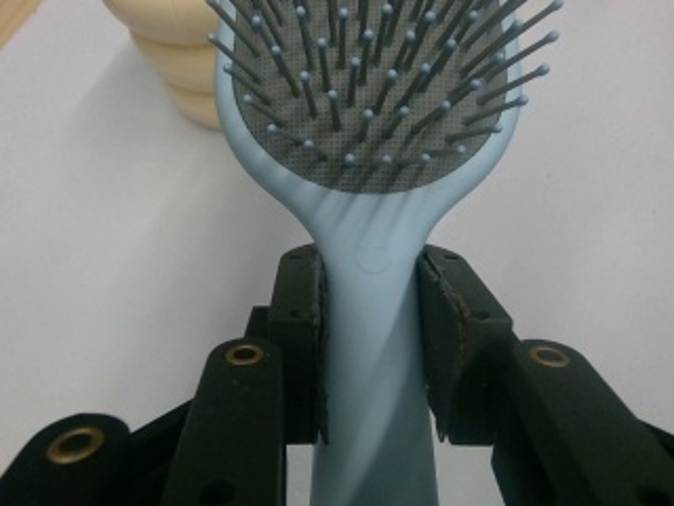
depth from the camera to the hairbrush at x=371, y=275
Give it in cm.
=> The depth is 9.0 cm.
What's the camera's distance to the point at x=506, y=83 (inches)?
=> I'd estimate 3.5 in.
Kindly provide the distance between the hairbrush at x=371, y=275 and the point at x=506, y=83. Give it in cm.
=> Approximately 4.5 cm.
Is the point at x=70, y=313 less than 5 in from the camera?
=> no
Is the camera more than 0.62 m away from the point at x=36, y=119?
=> no
